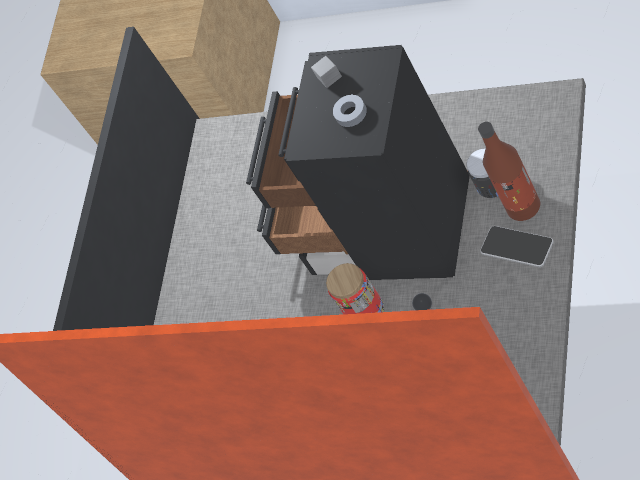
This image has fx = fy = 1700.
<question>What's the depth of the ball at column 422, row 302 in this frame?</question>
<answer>~359 centimeters</answer>
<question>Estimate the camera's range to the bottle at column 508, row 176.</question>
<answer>~352 centimeters</answer>
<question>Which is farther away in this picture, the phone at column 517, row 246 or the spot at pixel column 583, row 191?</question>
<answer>the spot at pixel column 583, row 191</answer>
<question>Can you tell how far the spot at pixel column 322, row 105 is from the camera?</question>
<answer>~339 centimeters</answer>
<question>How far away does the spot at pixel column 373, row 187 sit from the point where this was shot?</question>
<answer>~338 centimeters</answer>
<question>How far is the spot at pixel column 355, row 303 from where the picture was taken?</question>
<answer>~357 centimeters</answer>
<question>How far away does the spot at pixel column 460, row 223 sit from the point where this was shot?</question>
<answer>~369 centimeters</answer>
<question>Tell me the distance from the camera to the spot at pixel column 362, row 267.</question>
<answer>~367 centimeters</answer>
